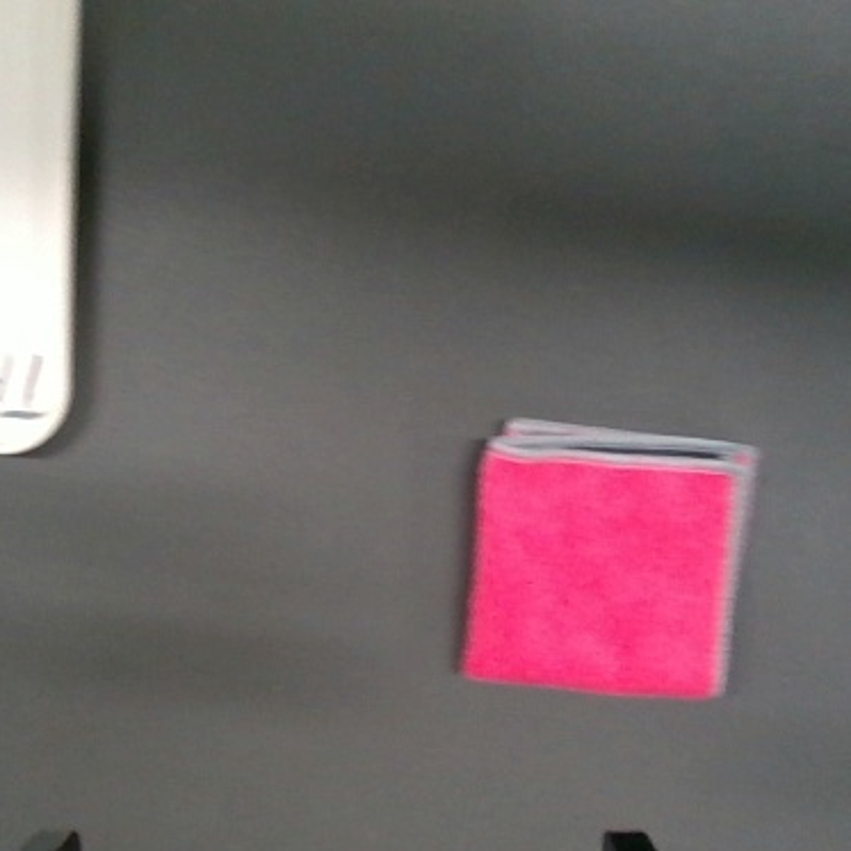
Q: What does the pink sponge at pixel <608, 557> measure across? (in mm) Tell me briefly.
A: The real-world width of the pink sponge at pixel <608, 557> is close to 119 mm.
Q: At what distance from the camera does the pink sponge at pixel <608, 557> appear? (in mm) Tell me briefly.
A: The pink sponge at pixel <608, 557> is at a depth of 404 mm.
